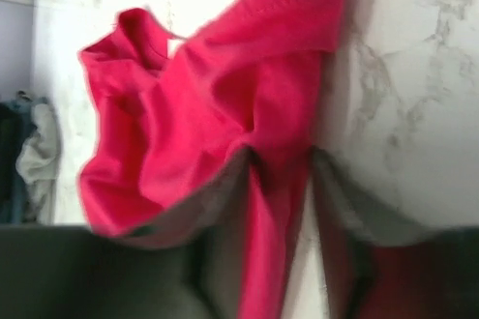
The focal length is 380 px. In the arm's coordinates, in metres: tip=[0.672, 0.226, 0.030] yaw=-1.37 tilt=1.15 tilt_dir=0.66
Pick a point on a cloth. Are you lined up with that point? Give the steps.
Cloth: pixel (40, 155)
Where the gripper would land if it went straight down: (281, 156)
Error right in the picture ≈ -0.421 m
Error up in the picture ≈ -0.009 m
Picture right, in the arm's axes = (cos(yaw), sin(yaw)) = (cos(-1.37), sin(-1.37)) = (0.199, -0.980)
Picture up, in the arm's axes = (-sin(yaw), cos(yaw)) = (0.980, 0.199)
Move = error right * picture right + error up * picture up = -0.421 * (0.199, -0.980) + (-0.009) * (0.980, 0.199) = (-0.093, 0.411) m
New position = tip + move = (0.672, 0.226) + (-0.093, 0.411) = (0.579, 0.637) m
Length of the move = sqrt((-0.093)^2 + 0.411^2) = 0.421 m
Lined up (within 0.02 m)? 0.421 >= 0.02, so no
